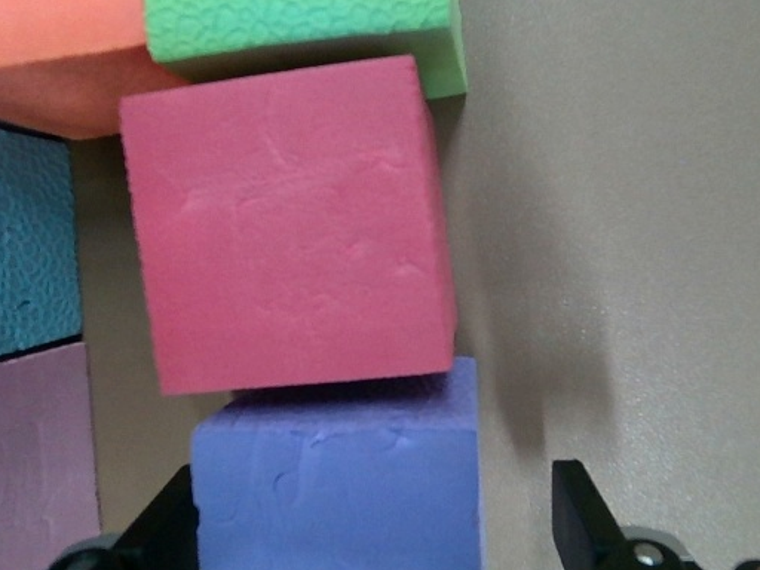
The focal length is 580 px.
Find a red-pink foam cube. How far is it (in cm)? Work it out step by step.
Position in the image: (288, 195)
Edges: (270, 74), (309, 382)
Span in the image = √((309 − 270)² + (382 − 74)²) = 310 px
True span ≈ 5.8 cm
Depth = focal length × true span / span in the image = 580 × 5.8 / 310 = 10.9 cm
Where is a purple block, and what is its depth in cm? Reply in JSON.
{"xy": [21, 502], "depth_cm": 15.1}
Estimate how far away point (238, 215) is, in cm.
10.8
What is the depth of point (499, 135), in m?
0.164
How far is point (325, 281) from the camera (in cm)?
10.8
